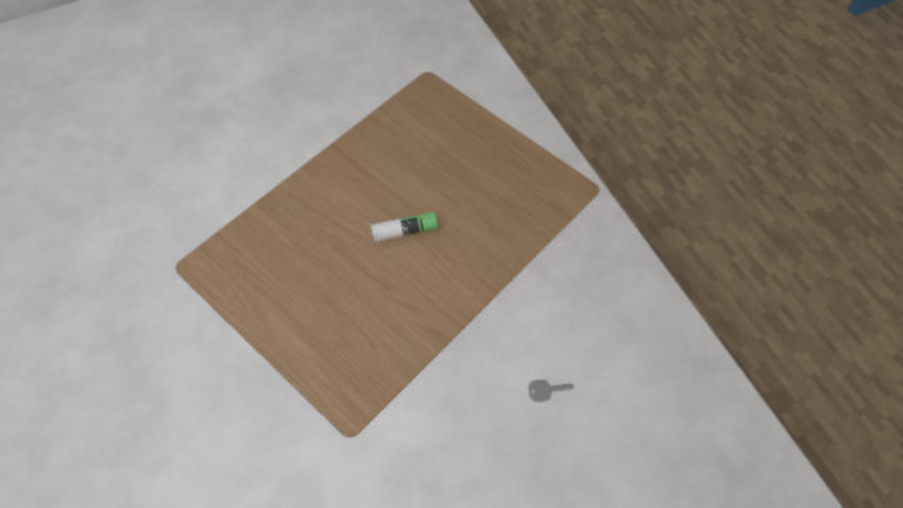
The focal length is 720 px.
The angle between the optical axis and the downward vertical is 31 degrees.
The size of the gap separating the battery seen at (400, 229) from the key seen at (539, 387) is 182 millimetres.
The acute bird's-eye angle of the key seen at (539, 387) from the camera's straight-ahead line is 82 degrees.
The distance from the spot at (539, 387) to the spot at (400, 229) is 206 millimetres.
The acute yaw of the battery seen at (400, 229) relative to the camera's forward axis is 75 degrees.
